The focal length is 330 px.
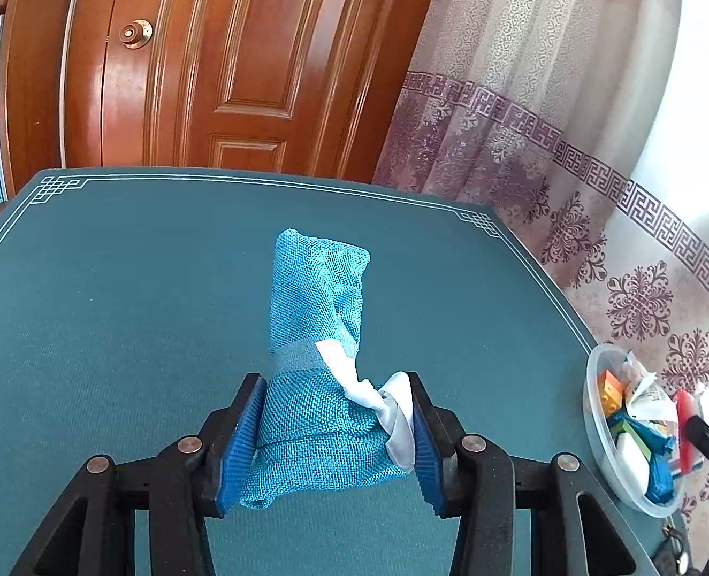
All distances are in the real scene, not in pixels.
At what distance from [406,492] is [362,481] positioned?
111 mm

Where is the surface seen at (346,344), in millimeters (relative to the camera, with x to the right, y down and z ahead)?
(-3, 19, 113)

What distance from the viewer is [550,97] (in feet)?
1.372

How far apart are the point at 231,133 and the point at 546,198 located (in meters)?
0.701

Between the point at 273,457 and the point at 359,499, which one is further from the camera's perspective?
the point at 359,499

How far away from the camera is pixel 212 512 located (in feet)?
0.189

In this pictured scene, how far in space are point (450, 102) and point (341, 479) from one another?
0.555 m

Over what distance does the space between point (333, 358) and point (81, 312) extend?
8.52 inches

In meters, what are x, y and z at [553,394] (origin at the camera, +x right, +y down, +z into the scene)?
(0.200, 0.104, 0.273)

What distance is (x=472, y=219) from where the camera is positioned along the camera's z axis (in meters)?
0.516

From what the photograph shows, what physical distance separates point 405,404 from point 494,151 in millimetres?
518

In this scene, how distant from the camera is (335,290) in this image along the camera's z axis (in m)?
0.126

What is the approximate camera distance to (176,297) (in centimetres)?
23.0

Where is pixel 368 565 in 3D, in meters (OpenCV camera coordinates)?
(0.010, 0.151, 0.133)

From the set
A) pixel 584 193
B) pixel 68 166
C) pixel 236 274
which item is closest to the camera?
pixel 236 274

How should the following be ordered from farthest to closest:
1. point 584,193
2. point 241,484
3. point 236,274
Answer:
point 584,193 → point 236,274 → point 241,484

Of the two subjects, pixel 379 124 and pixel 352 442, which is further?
pixel 379 124

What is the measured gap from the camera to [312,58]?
2.039ft

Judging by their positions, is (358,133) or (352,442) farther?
(358,133)

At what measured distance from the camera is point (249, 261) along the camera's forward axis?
28.6 cm

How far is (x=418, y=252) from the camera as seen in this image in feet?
1.253

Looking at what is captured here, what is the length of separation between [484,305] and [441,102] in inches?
14.39

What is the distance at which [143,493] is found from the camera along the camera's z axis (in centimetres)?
5.7
